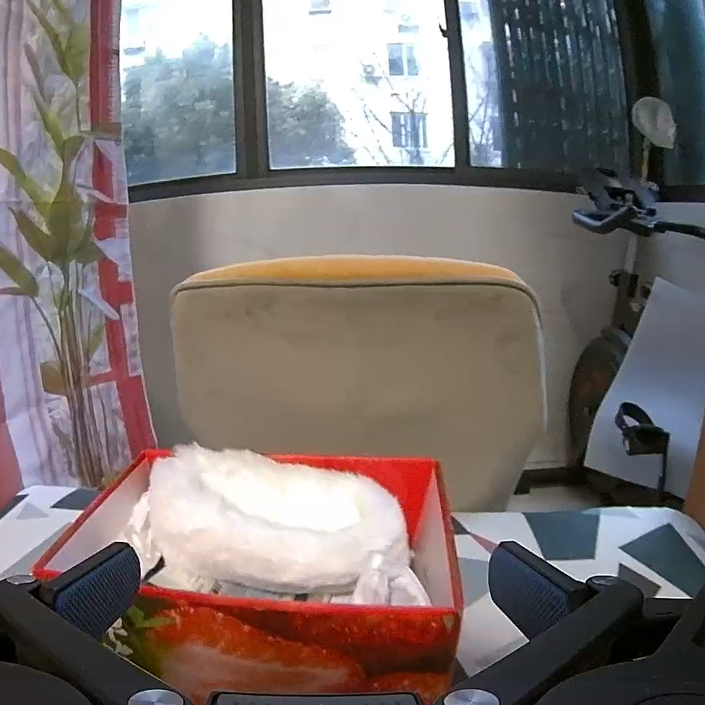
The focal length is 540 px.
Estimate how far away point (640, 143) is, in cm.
155.7
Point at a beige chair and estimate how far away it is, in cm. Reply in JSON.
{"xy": [355, 363], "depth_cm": 57.1}
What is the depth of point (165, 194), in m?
1.78
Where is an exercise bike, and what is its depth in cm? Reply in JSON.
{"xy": [624, 320], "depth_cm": 136.8}
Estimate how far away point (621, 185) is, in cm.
130.9
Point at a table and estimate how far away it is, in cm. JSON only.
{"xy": [592, 536], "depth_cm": 59.0}
